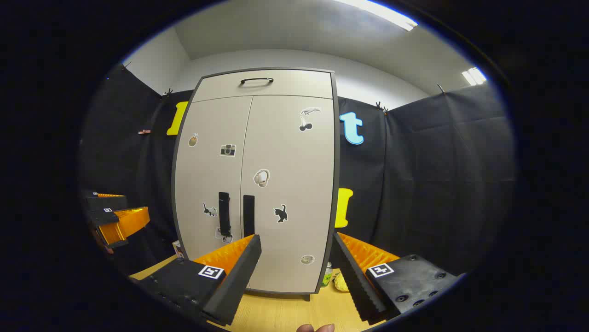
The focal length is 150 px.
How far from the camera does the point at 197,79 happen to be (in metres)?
1.118

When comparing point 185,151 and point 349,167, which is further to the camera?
point 349,167

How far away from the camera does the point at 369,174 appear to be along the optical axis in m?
1.046

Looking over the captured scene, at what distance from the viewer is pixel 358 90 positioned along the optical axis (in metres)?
1.265

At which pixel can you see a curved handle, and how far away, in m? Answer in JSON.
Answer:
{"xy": [256, 79], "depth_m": 0.417}

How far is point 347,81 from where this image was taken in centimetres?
127.5

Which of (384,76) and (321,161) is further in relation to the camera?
(384,76)

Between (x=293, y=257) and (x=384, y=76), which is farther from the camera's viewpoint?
(x=384, y=76)

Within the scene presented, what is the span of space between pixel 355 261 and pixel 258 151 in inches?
14.66

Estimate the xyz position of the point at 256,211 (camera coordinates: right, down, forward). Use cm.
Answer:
(-10.8, 13.0, 38.0)

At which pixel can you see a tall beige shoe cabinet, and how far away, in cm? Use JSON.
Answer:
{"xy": [271, 184], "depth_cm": 38.9}

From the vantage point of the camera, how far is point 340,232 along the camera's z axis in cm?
101.5

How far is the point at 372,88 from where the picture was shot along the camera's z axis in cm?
130.4

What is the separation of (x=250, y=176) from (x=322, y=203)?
215 mm

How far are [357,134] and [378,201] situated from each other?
0.608 m

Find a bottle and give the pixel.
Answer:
[327,274]

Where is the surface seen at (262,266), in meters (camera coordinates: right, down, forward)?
(-0.107, 0.349, 0.368)

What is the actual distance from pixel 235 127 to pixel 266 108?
0.117 metres

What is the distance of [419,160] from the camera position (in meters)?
0.674

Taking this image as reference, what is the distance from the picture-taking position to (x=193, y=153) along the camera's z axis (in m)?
0.413
